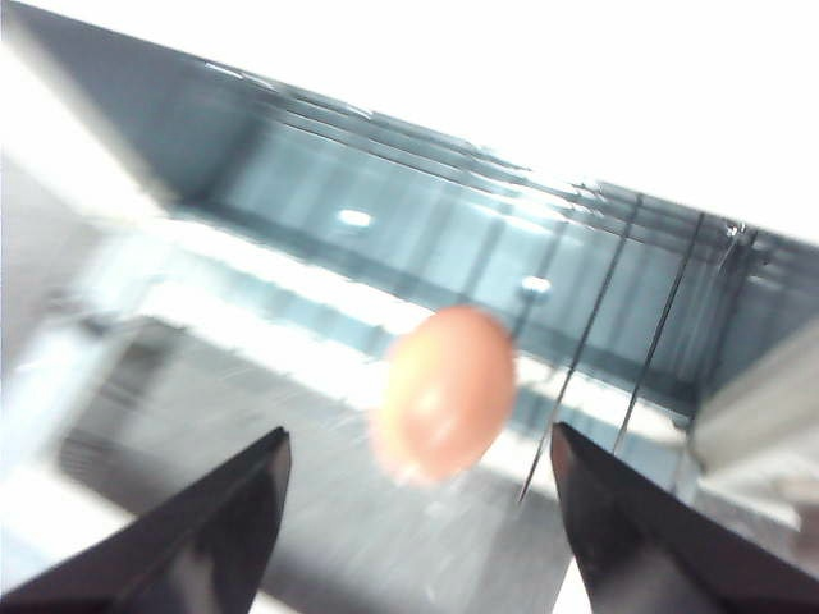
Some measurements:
(1) What lateral offset separates the egg @ [470, 408] from the gripper's fingertips in millimeters? Format: JSON Count right as positive.
Solution: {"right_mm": 17}
(2) Distance from the jaw tips to the egg @ [470, 408] along the approach axis in millimeters? Format: JSON
Solution: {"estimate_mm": 68}
